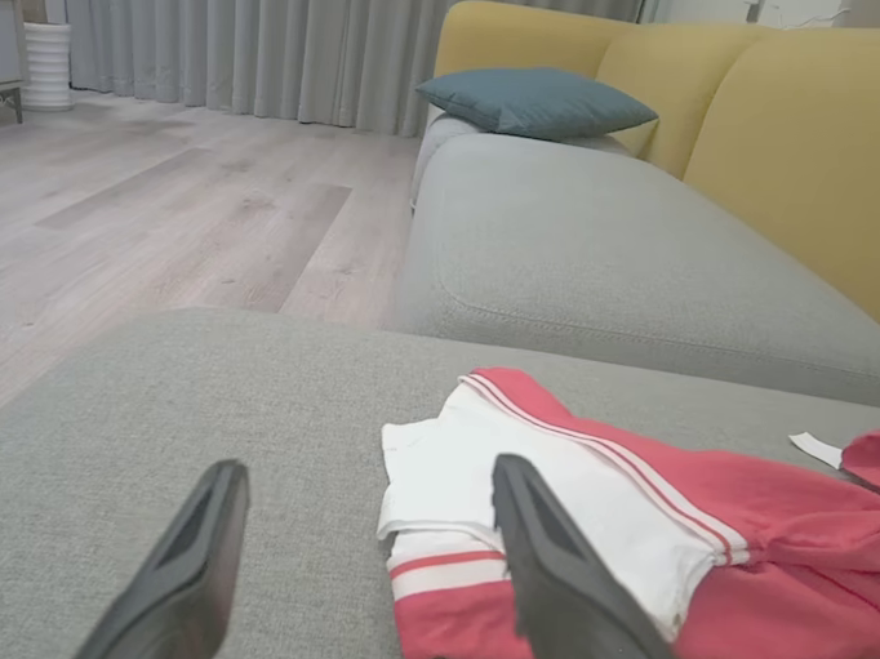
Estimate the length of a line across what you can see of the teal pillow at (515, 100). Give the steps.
Physical span ≈ 65.0 cm
Edge pixels: (417, 89), (657, 116)
Span in pixels = sqrt((657 - 417)^2 + (116 - 89)^2) = 242 px
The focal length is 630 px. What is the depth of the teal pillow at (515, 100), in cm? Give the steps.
Distance = focal length * physical span / span in pixels = 630 * 65.0 / 242 = 169.2 cm
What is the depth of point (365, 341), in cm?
45.9
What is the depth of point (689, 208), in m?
1.031
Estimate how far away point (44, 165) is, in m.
2.122
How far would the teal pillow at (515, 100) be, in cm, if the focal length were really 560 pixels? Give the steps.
Distance = focal length * physical span / span in pixels = 560 * 65.0 / 242 = 150.4 cm
